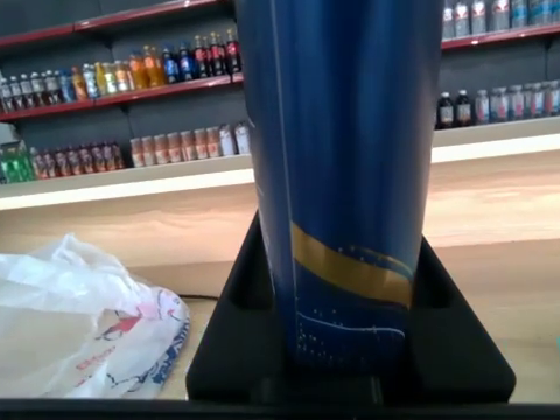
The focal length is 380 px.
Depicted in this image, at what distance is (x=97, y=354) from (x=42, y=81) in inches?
80.30

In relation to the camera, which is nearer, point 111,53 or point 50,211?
point 50,211

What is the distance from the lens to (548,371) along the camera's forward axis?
294 mm

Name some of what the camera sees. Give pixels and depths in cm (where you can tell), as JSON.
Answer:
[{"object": "tube", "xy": [344, 163]}, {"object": "bag", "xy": [46, 321], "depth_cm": 44.7}]

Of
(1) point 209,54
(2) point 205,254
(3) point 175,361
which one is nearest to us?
(3) point 175,361

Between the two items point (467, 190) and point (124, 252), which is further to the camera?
point (124, 252)

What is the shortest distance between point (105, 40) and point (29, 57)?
47.6 cm

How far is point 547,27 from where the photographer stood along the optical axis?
159.9 centimetres

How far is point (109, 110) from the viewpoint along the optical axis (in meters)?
2.242

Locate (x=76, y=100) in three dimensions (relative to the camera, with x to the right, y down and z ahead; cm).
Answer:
(-104.9, -56.4, 201.9)

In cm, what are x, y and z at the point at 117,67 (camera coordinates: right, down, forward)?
(-82.6, -72.8, 197.9)

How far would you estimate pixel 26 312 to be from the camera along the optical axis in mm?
430

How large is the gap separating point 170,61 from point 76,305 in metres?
1.752

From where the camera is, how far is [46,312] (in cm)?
44.4

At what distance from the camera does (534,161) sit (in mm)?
459

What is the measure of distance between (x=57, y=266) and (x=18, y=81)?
6.671ft

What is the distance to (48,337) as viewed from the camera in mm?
445

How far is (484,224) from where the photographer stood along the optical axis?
1.643ft
